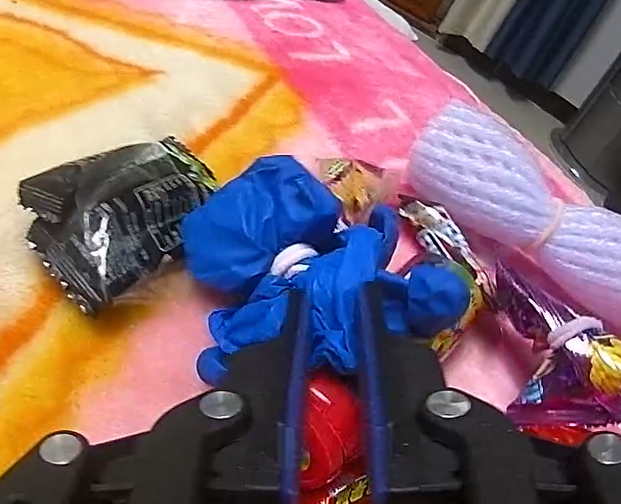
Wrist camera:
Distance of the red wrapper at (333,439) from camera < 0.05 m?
No
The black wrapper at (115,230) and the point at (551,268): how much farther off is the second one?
0.073 m
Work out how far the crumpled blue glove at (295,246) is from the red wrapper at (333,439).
0.052 m
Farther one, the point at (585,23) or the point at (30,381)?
The point at (585,23)
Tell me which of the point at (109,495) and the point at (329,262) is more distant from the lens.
The point at (329,262)
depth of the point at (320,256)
0.137 m
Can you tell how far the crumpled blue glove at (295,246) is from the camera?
0.136 m
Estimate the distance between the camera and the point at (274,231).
0.139 m
